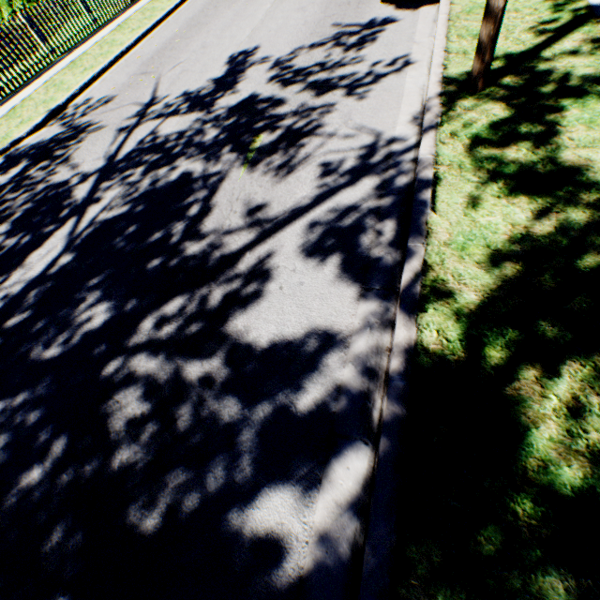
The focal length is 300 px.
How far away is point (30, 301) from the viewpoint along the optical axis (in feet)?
12.8

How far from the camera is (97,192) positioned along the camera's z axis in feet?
16.4

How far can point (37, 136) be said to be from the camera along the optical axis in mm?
7078

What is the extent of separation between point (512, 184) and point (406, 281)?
1.57 m

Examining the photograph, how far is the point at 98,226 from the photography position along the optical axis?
4457 millimetres

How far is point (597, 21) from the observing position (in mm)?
4191

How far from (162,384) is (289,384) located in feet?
4.05

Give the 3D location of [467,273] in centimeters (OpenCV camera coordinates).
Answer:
(146, -23, 261)

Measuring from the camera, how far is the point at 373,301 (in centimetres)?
281

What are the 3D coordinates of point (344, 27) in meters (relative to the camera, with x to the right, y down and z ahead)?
(0.94, -5.77, 6.36)

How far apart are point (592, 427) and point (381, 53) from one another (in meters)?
6.28

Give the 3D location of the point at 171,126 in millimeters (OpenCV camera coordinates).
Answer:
(-2456, -3313, 5715)

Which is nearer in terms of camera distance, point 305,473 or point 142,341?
point 305,473

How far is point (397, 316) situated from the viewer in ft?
8.38

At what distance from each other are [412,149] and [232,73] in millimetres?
4845

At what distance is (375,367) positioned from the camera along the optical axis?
97.8 inches

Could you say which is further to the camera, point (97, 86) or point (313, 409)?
point (97, 86)

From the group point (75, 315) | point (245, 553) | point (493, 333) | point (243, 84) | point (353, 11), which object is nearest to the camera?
point (245, 553)

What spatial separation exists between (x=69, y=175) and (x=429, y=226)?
631 centimetres

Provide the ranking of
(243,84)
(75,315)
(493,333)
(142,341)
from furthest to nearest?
(243,84)
(75,315)
(142,341)
(493,333)

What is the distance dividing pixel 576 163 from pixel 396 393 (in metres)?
2.97

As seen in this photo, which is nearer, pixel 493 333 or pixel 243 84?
pixel 493 333

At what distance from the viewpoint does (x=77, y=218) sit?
4703 mm
